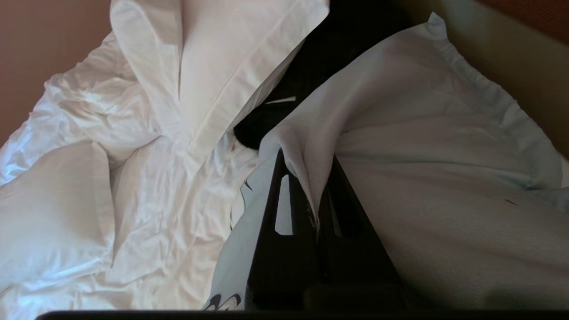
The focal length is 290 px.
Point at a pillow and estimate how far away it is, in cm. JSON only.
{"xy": [56, 201], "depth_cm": 83.4}
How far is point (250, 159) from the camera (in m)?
0.655
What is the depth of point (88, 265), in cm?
81.1
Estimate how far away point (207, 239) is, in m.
0.620
